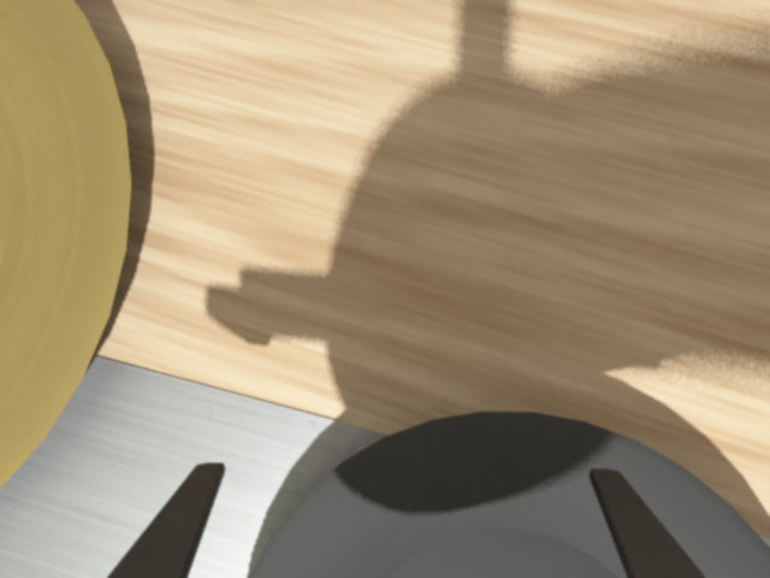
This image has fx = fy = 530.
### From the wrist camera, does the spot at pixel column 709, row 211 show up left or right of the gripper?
right

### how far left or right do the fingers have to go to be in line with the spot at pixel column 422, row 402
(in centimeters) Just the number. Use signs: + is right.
0.6

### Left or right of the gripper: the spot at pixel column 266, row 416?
left

